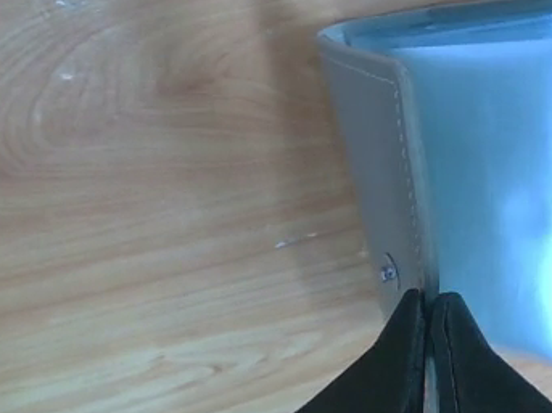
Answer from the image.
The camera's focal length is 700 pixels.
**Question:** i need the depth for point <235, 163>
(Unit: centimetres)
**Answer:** 20.8 centimetres

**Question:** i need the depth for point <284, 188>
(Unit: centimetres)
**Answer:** 21.2 centimetres

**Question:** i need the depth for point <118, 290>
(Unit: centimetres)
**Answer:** 22.3 centimetres

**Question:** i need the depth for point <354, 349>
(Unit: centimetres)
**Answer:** 23.7 centimetres

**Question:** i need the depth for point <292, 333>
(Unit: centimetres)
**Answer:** 23.3 centimetres

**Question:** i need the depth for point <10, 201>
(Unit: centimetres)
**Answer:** 21.1 centimetres

